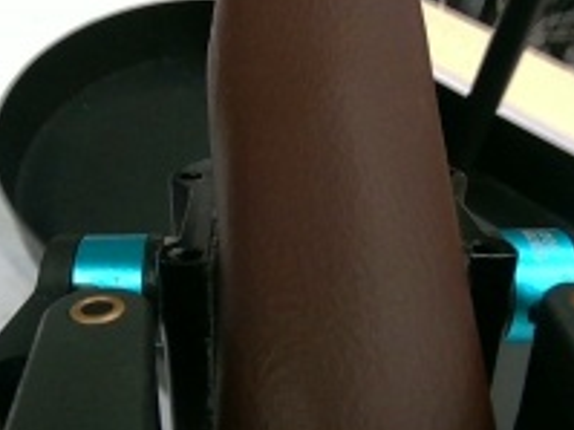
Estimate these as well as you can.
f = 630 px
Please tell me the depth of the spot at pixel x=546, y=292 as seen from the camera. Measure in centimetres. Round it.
About 8 cm from the camera.
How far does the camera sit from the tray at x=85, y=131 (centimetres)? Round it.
Its depth is about 26 cm.
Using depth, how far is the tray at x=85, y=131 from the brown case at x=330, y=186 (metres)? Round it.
It comes to 0.20 m.
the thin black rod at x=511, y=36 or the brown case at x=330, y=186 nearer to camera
The brown case is closer to the camera.
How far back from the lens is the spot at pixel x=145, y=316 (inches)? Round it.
Roughly 3 in from the viewpoint.
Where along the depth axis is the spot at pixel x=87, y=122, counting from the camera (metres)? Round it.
I'd estimate 0.26 m.
